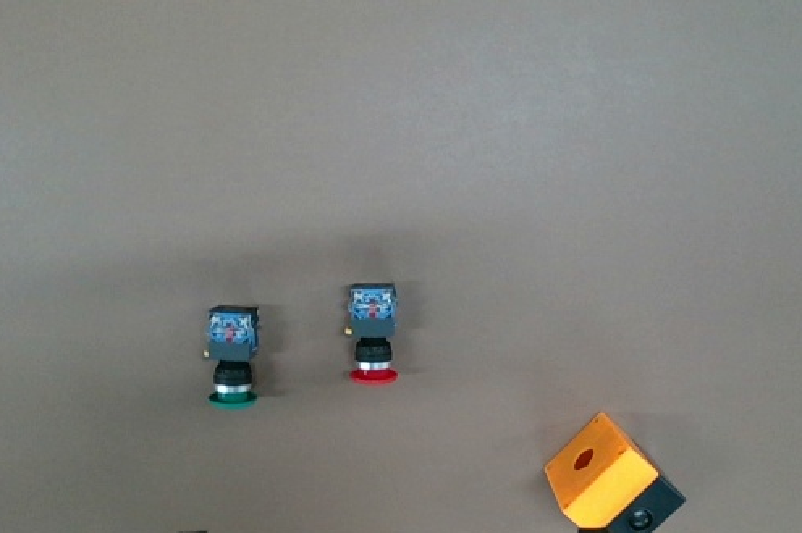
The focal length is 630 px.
What's the orange block's width? approx. 7.5 centimeters
distance from camera to the orange block? approx. 47.1 centimeters
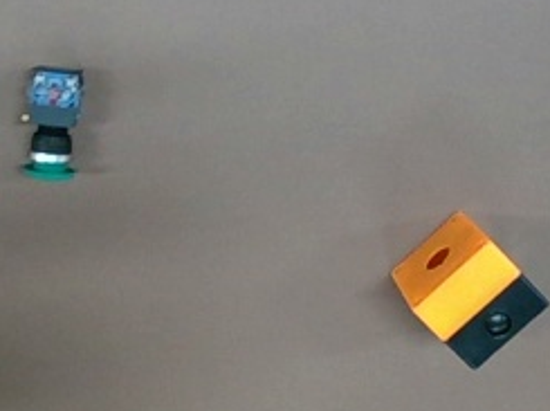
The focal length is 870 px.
distance from camera to the orange block? approx. 59.4 centimeters
